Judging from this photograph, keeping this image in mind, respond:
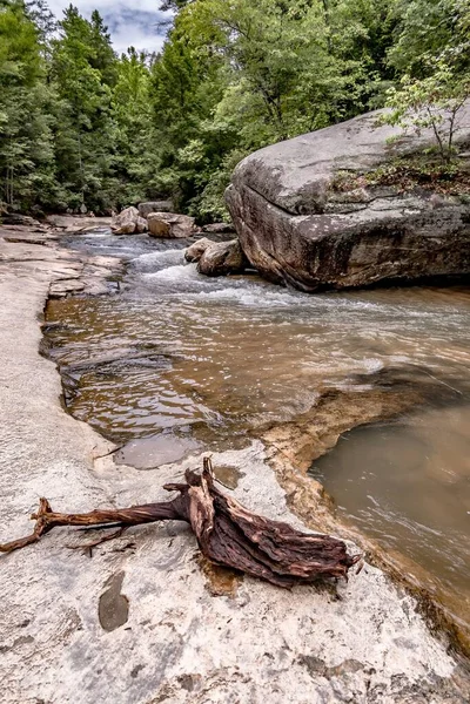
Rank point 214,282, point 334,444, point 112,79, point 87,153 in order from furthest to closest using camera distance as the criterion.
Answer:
point 112,79 > point 87,153 > point 214,282 > point 334,444

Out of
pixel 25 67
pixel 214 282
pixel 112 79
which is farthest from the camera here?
pixel 112 79

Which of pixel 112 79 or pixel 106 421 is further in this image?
pixel 112 79

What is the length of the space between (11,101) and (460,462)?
25748 mm

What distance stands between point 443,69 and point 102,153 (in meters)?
28.5

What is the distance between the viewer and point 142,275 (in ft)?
32.7

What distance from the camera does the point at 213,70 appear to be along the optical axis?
20.7 metres

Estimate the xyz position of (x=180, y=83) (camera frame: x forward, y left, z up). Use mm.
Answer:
(22969, 3317, 16301)

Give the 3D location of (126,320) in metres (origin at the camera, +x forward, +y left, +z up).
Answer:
(6.03, 1.73, 0.50)

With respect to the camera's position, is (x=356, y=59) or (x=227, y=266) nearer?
(x=227, y=266)

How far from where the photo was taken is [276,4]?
11742mm

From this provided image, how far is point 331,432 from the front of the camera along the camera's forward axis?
2842mm

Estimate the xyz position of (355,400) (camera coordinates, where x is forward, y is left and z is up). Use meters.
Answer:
(3.30, -1.05, -0.43)

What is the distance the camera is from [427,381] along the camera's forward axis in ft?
12.0

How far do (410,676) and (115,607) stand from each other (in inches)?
40.0

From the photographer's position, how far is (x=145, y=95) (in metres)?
28.8

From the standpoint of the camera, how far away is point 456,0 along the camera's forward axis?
755 cm

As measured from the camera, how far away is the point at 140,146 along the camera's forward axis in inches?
1109

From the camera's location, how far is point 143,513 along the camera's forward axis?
5.78ft

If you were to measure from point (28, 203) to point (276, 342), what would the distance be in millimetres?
23744

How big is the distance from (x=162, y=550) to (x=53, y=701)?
0.60 metres

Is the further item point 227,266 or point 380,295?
point 227,266

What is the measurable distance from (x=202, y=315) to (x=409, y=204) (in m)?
4.58
